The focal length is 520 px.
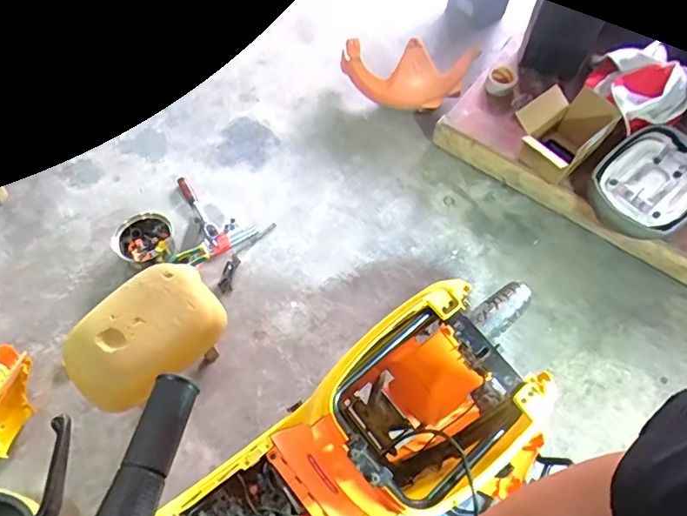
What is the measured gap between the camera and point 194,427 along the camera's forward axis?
1277 mm

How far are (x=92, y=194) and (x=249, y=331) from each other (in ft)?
2.224

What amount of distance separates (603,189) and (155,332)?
1.266 m

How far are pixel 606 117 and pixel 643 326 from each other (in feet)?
1.977

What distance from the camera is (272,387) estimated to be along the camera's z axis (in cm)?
137.2

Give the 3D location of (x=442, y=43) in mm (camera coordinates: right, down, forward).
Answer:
(401, -872, 2123)

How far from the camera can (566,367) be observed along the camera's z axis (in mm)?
1468

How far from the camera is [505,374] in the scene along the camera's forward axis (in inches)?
31.70

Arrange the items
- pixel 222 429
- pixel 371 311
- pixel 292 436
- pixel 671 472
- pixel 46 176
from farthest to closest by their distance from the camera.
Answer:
pixel 46 176, pixel 371 311, pixel 222 429, pixel 292 436, pixel 671 472

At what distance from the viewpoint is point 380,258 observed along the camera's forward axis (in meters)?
1.539

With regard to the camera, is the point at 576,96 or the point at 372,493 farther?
the point at 576,96

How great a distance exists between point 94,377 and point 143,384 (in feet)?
0.332

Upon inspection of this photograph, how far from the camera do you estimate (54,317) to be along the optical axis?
1431 millimetres

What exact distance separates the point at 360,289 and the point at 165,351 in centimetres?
58.0

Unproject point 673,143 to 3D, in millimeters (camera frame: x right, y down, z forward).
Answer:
(990, -344, 1568)

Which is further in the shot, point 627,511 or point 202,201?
point 202,201

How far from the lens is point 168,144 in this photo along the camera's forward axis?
5.628 ft

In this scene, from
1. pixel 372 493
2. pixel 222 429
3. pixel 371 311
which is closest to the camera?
pixel 372 493

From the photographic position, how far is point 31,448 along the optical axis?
4.182 feet

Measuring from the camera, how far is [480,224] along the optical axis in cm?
164.1

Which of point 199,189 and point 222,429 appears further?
point 199,189

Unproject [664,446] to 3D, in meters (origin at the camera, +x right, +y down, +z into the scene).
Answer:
(0.192, 0.113, 0.313)

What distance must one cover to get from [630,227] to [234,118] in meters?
1.291
